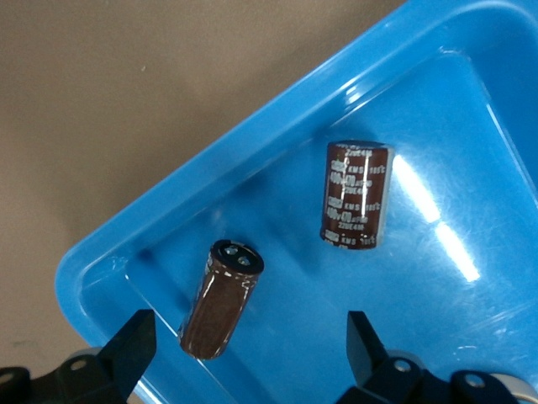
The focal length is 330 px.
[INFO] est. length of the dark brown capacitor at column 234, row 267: 6 centimeters
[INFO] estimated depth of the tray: 15 centimeters
